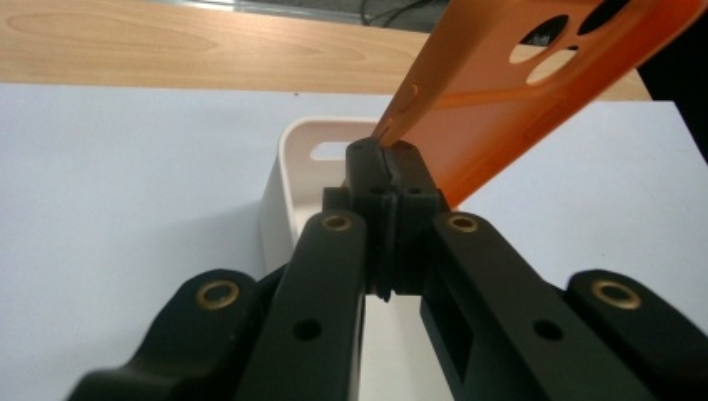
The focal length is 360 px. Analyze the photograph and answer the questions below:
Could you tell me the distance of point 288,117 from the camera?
28.2cm

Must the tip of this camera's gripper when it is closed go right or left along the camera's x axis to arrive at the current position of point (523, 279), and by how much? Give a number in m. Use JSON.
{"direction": "right", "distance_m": 0.025}

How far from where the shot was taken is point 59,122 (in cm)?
21.9

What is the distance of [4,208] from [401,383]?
25.7 centimetres

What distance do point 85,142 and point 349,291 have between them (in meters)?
0.234

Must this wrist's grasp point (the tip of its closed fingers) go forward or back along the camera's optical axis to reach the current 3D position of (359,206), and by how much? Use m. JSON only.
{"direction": "back", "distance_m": 0.018}

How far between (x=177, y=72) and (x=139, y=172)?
0.310ft

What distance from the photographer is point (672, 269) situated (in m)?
0.411

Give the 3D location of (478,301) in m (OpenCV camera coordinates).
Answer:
(0.021, 0.017, 0.061)

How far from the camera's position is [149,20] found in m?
0.281

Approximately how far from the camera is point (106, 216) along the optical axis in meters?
0.212

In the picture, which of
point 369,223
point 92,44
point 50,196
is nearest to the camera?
point 369,223

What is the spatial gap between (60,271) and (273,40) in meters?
0.237

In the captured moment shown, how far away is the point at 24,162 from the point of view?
0.205 metres

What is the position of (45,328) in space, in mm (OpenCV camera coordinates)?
(-158, 65, 184)

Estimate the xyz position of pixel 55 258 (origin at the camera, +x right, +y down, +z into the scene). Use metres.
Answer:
(-0.162, 0.031, 0.196)

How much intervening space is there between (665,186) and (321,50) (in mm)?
470

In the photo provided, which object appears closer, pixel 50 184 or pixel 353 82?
pixel 50 184

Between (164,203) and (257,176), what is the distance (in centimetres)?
6.2

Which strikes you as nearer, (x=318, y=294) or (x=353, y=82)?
(x=318, y=294)

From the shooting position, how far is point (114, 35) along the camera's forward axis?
0.266 metres

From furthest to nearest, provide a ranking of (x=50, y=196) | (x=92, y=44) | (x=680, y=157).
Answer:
(x=680, y=157), (x=92, y=44), (x=50, y=196)

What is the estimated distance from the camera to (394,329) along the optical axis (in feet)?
0.843

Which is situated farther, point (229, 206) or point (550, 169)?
point (550, 169)

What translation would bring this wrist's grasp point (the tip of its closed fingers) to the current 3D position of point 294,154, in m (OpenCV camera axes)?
(-0.038, -0.021, 0.096)

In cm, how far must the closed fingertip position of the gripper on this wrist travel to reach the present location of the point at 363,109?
21.5

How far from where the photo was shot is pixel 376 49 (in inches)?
14.55
